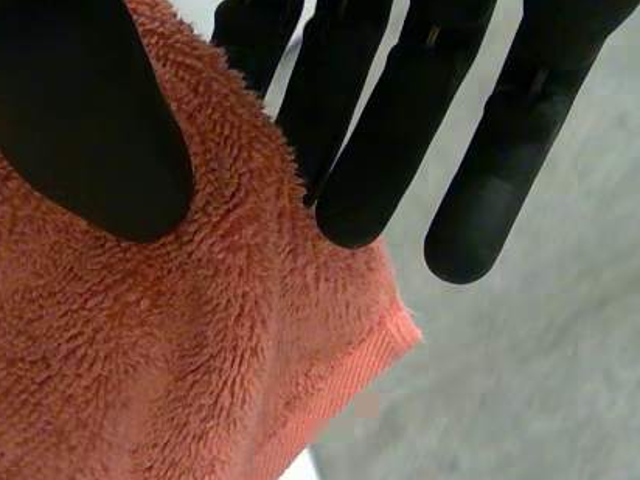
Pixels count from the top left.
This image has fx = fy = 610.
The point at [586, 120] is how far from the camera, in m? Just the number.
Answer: 0.698
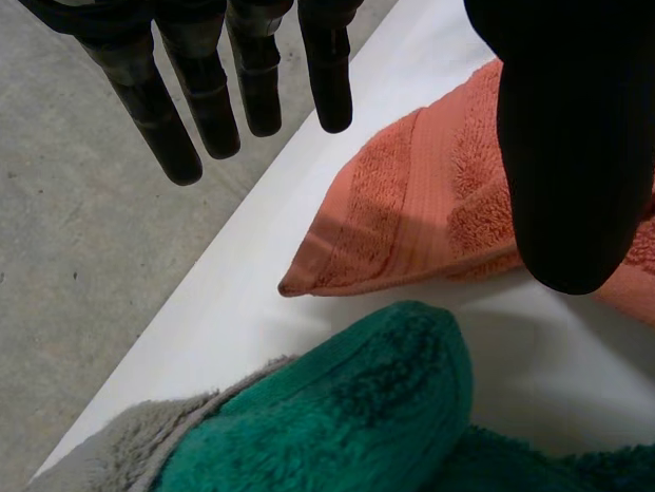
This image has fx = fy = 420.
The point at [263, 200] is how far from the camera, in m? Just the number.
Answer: 0.497
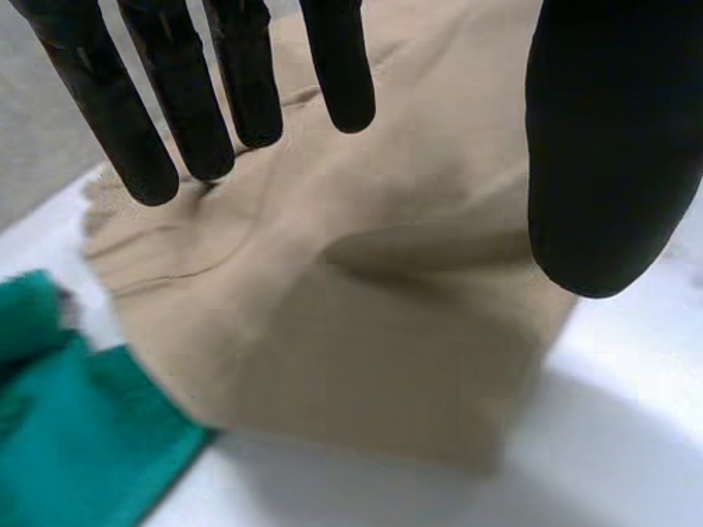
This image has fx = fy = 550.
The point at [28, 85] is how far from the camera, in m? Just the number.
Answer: 0.612
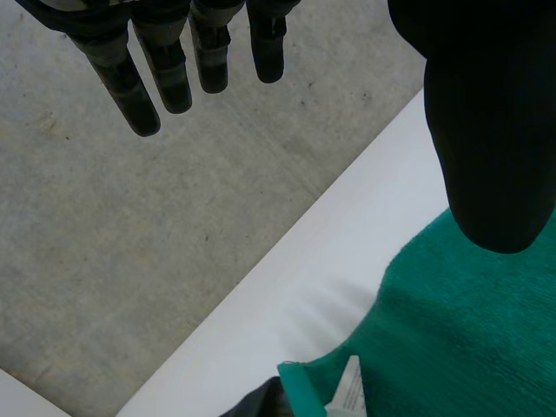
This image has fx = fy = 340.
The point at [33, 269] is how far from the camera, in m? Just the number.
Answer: 0.537
